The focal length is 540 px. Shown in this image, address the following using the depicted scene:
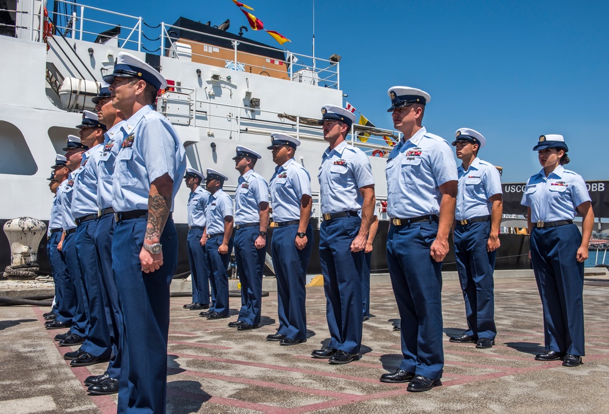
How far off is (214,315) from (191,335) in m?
1.43

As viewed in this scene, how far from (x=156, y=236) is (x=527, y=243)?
1623cm

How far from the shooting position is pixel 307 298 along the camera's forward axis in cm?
902

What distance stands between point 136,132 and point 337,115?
227 cm

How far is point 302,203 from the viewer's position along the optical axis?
5145 millimetres

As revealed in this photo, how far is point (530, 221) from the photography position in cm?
469

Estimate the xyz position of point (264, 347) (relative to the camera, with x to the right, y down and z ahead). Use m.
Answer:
(-0.35, 1.22, 4.70)

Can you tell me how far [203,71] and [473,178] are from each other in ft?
31.4

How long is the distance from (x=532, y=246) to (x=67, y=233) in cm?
436

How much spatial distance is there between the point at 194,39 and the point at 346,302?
1232cm

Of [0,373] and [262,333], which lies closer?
[0,373]

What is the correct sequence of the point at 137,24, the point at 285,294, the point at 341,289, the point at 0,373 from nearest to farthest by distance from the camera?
the point at 0,373
the point at 341,289
the point at 285,294
the point at 137,24

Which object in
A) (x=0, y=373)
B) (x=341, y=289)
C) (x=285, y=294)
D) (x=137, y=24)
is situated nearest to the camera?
(x=0, y=373)

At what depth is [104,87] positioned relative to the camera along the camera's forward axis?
13.6ft

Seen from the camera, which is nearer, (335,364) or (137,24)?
(335,364)

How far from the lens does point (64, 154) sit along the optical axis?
10.5 metres

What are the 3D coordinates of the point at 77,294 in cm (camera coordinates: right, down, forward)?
(-215, 83, 512)

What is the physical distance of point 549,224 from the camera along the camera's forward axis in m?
4.41

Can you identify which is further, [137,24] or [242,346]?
[137,24]

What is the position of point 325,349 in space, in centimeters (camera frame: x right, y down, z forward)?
(17, 113, 429)

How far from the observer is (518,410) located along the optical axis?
280 centimetres

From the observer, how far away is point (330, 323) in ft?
14.3

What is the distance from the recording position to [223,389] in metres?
3.22
